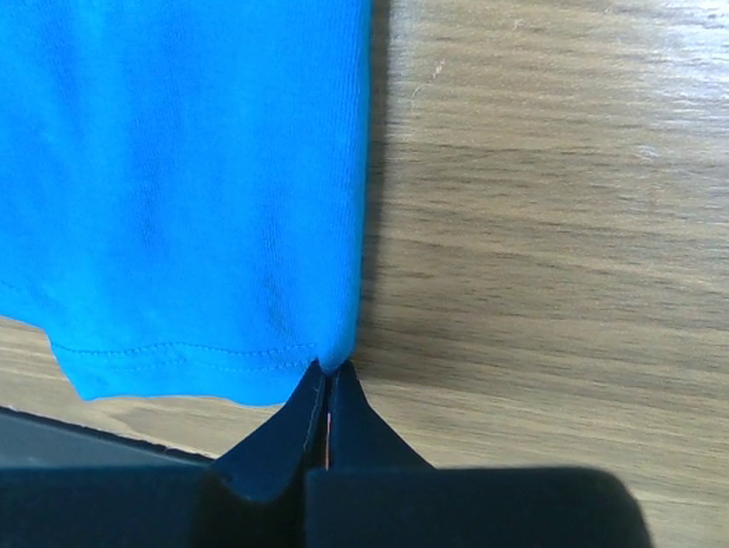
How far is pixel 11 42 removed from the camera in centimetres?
10.5

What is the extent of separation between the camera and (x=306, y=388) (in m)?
0.12

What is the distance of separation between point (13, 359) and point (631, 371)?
0.689 feet

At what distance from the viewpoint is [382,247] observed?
117mm

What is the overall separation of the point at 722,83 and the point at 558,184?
27mm

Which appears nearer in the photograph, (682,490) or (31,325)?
(682,490)

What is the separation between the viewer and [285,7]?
0.283ft

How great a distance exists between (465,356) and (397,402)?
0.03 metres

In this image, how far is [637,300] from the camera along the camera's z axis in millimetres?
109

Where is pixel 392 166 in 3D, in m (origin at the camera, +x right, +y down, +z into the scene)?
(0.005, -0.020, 0.103)

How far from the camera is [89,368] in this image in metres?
0.16

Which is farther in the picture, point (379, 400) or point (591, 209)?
point (379, 400)

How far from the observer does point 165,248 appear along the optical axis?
0.424 ft

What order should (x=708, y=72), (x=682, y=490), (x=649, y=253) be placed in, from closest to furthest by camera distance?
(x=708, y=72) → (x=649, y=253) → (x=682, y=490)

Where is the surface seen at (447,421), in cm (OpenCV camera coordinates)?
(2.3, 4.2, 15.2)

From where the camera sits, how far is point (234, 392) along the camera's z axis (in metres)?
0.16

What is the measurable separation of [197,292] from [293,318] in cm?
2.6

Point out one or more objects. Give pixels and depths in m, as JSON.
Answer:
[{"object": "teal shirt", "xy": [144, 158], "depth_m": 0.113}]
